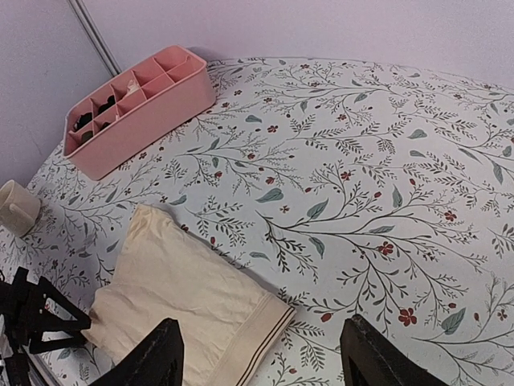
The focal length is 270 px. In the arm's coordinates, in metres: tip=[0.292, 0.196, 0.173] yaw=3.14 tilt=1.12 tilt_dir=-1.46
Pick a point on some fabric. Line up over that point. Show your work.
Fabric: pixel (169, 275)
Spot straight below the gripper: (304, 355)
Offset right in the picture ≈ -0.150 m
Offset up in the picture ≈ 0.095 m
Picture right, in the arm's axes = (cos(yaw), sin(yaw)) = (cos(3.14), sin(3.14)) = (-1.000, 0.002)
Picture up, in the arm's axes = (-sin(yaw), cos(yaw)) = (-0.002, -1.000)
Move = offset right × picture right + offset up × picture up = -0.150 × (-1.000, 0.002) + 0.095 × (-0.002, -1.000) = (0.150, -0.095) m
Target = tip + move = (0.292, 0.196) + (0.150, -0.095) = (0.442, 0.101) m
Length of the move = √(0.150² + (-0.095)²) = 0.178 m
Lined up already (within 0.02 m)? 0.178 ≥ 0.02, so no
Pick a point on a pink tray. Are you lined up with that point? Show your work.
Pink tray: pixel (175, 92)
Spot straight below the gripper: (304, 355)
Offset right in the picture ≈ -0.160 m
Offset up in the picture ≈ 0.378 m
Picture right, in the arm's axes = (cos(yaw), sin(yaw)) = (cos(3.14), sin(3.14)) = (-1.000, 0.002)
Picture up, in the arm's axes = (-sin(yaw), cos(yaw)) = (-0.002, -1.000)
Move = offset right × picture right + offset up × picture up = -0.160 × (-1.000, 0.002) + 0.378 × (-0.002, -1.000) = (0.159, -0.378) m
Target = tip + move = (0.292, 0.196) + (0.159, -0.378) = (0.451, -0.182) m
Length of the move = √(0.159² + (-0.378)²) = 0.410 m
Lined up (within 0.02 m)? 0.410 ≥ 0.02, so no
